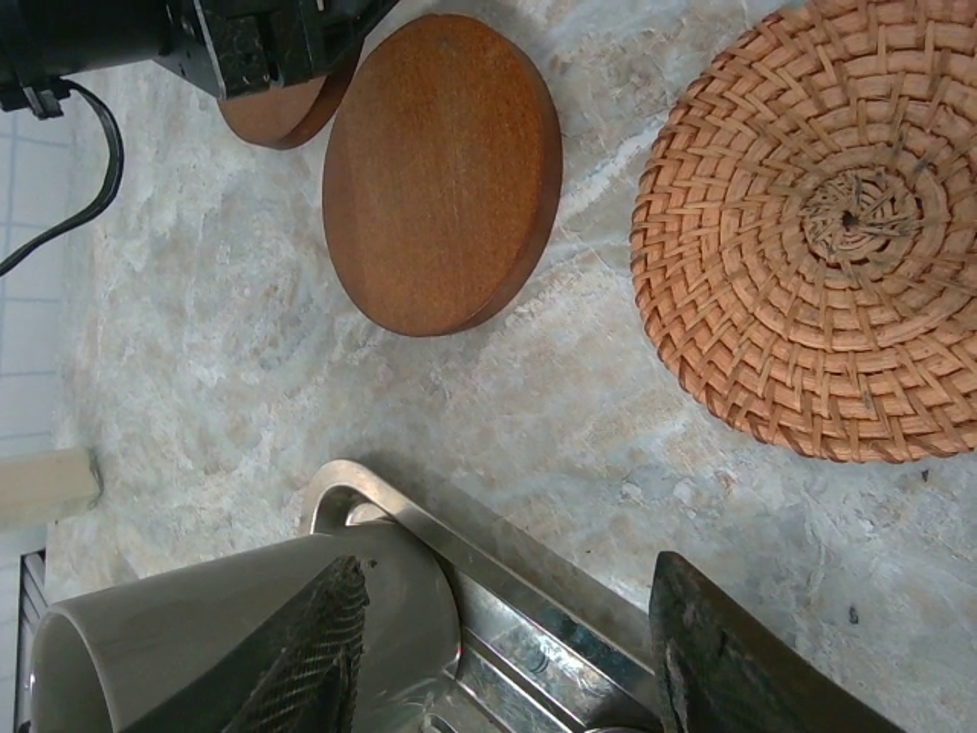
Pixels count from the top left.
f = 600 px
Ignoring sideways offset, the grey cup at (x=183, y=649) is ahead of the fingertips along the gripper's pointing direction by 3.6 cm.
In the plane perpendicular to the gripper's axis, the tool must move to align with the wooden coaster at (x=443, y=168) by 2.1 cm to the left and 4.5 cm up.
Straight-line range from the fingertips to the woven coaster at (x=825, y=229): 10.9 cm.
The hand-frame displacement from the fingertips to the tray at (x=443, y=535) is 2.1 cm to the left, 7.4 cm down and 9.5 cm forward.
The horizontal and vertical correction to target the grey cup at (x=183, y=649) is 8.4 cm to the left and 6.2 cm down.
